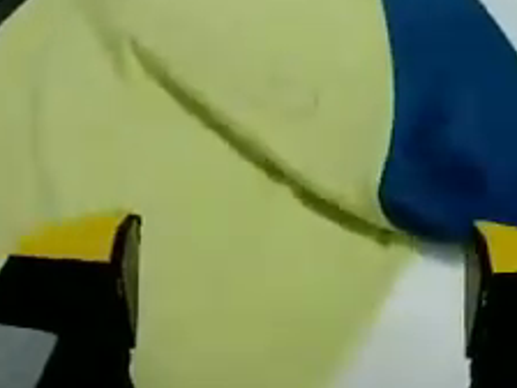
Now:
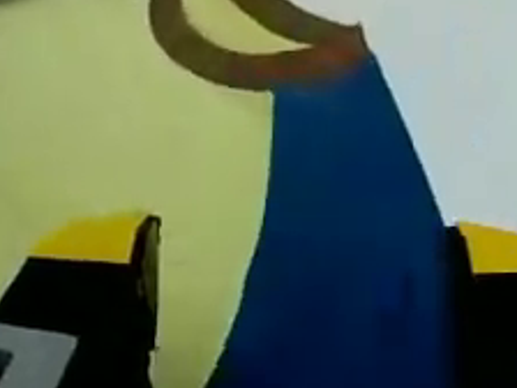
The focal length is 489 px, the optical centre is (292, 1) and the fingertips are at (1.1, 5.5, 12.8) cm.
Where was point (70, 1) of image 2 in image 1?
out of view
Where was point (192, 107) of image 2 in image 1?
[318, 5]
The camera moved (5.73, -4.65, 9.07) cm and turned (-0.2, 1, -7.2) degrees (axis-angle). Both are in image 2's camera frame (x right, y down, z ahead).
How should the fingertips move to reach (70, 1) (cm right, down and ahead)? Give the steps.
Same point in image 1: out of view, so can't triangulate
Estimated depth ≈ 27.8 cm
Right of the camera ≈ -13.6 cm
Down from the camera ≈ 0.0 cm
From the fingertips = (right, down, depth) − fingertips = (-13.6, 0.0, 27.8) − (1.1, 5.5, 12.8) = (-14.7, -5.5, 15.0) cm
Between the fingers? no
